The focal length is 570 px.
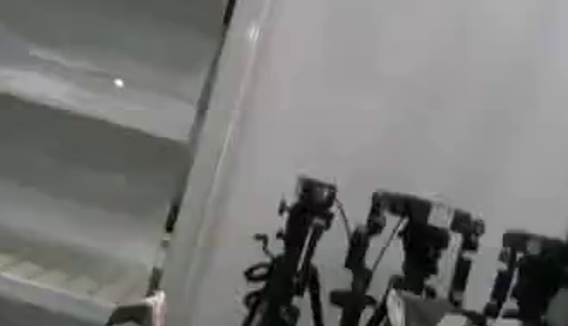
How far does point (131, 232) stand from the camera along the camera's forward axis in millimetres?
1400

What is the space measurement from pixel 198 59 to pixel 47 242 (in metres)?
0.587

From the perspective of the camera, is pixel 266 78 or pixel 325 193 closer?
pixel 325 193

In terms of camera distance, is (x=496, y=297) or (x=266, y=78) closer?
(x=496, y=297)

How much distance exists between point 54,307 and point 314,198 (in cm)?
52.4

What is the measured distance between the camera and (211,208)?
1.521 meters

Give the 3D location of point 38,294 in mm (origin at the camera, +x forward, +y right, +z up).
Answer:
(1020, -452, -241)

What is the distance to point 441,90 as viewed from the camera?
5.328 feet

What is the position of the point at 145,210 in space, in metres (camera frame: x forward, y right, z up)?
(1.402, -0.347, -0.118)

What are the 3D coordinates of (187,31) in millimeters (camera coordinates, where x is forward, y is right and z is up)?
(1449, -245, 330)

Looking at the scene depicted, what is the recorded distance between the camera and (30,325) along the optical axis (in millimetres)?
1353

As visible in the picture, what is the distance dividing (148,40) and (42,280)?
66.2 cm

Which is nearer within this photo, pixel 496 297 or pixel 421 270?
pixel 421 270

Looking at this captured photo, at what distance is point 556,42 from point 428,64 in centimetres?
37.6

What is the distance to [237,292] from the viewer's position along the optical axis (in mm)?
1529

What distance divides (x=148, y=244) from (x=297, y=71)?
2.024 ft

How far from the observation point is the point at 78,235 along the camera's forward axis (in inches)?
54.97

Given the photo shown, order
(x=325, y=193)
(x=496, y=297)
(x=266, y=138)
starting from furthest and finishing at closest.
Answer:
(x=266, y=138)
(x=496, y=297)
(x=325, y=193)

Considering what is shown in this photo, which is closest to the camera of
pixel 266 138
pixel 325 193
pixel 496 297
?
pixel 325 193

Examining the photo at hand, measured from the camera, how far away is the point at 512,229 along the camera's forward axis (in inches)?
64.85

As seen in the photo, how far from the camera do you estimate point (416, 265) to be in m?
1.213

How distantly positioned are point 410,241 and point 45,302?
74.8 cm

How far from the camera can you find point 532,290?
48.38 inches
